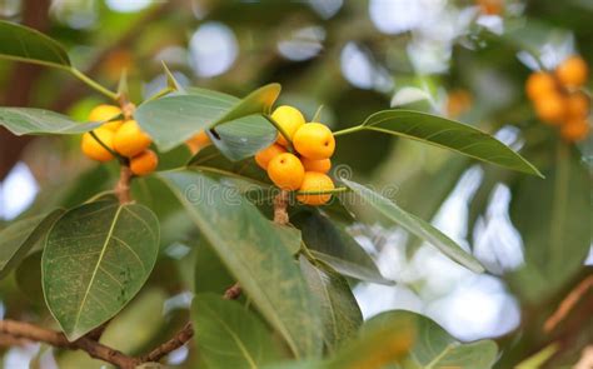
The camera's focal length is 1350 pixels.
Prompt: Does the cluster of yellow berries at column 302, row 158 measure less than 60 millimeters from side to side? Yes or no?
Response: yes

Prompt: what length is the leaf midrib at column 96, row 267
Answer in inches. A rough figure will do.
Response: around 2 inches

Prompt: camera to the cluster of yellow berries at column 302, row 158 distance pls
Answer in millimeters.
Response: around 505 millimeters

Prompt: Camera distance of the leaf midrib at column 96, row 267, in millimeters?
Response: around 510 millimeters

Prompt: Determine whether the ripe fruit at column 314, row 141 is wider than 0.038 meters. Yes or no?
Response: no

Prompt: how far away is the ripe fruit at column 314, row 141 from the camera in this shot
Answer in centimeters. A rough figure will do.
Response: around 49 centimeters

